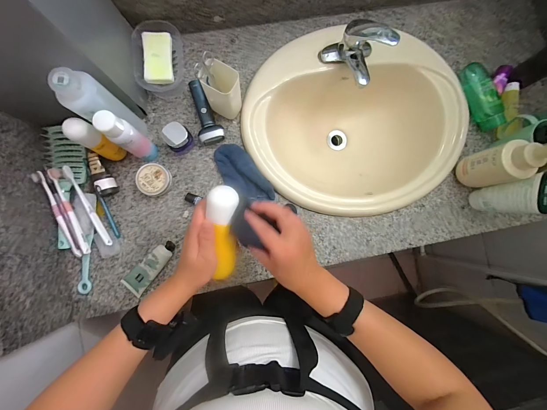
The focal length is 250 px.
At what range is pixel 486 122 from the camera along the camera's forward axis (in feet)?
1.938

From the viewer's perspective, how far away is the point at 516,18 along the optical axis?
624 millimetres

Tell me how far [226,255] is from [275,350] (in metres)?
0.147

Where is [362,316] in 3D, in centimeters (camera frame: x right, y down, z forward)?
(12.8, 16.0, 36.4)

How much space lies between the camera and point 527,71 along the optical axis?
578mm

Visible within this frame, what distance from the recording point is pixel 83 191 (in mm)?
538

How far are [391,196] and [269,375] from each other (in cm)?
45.1

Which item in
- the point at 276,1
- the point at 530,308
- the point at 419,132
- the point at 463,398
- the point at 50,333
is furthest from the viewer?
the point at 530,308

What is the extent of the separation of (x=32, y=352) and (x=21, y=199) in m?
0.266

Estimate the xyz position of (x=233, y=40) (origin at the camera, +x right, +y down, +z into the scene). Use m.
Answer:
(-0.094, -0.389, 0.600)

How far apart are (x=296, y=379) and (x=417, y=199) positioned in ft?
1.547

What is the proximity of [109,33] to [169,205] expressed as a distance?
1.126 feet

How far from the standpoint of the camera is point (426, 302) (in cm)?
107.1

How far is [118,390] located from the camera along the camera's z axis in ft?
1.027

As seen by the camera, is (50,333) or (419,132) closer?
(50,333)

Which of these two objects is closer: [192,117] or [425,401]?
[425,401]

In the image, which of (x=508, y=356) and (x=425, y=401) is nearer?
(x=425, y=401)

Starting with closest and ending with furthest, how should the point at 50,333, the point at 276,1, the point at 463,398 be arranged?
the point at 463,398
the point at 50,333
the point at 276,1

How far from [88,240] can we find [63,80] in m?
0.308

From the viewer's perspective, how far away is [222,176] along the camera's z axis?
56.9cm

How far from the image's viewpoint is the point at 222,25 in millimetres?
586

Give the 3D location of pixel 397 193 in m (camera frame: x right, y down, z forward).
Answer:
(0.288, -0.027, 0.587)

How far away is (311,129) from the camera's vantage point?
0.744 m
